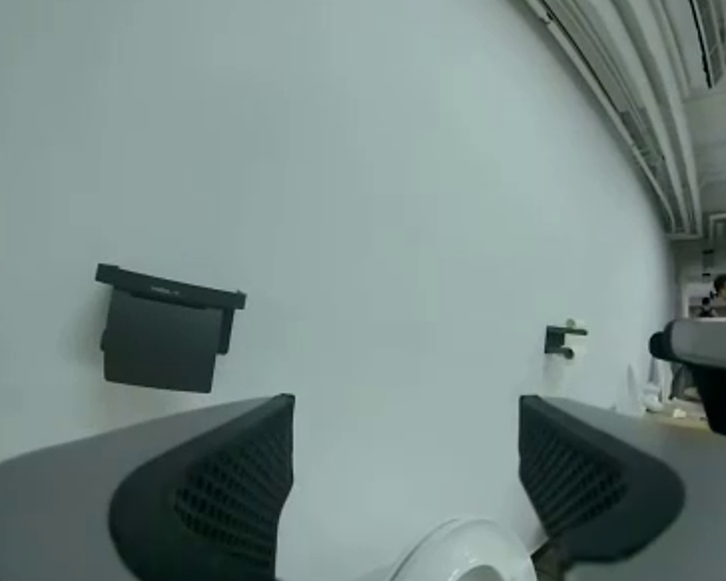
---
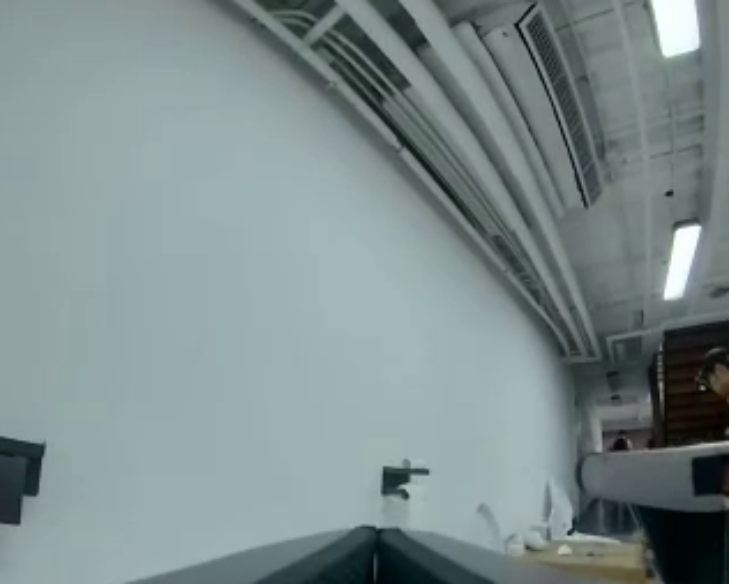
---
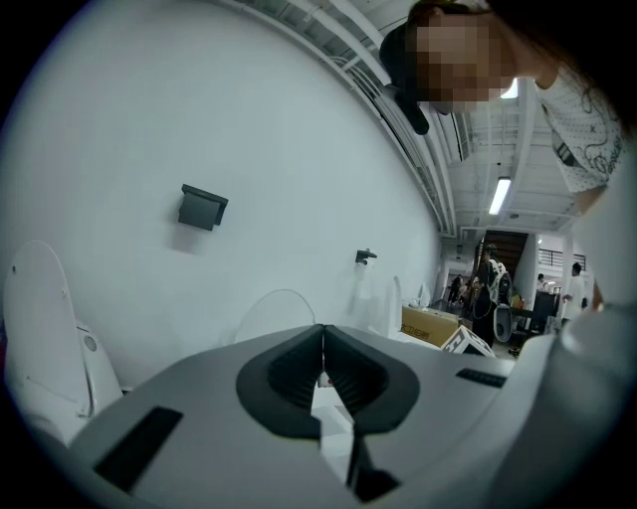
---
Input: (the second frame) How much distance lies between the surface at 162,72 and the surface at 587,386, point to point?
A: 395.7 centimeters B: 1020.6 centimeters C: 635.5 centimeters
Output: C
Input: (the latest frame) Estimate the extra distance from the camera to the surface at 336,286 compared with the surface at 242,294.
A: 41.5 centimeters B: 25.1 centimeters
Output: A
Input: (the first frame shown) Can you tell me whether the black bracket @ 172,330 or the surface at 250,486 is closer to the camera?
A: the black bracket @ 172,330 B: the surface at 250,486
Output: B
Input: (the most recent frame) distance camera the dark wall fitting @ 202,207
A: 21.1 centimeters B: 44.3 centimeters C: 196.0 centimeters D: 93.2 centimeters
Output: B
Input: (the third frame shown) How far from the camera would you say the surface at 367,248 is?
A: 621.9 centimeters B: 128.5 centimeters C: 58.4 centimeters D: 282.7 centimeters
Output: B
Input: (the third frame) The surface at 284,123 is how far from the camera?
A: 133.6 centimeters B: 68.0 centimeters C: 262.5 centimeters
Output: B
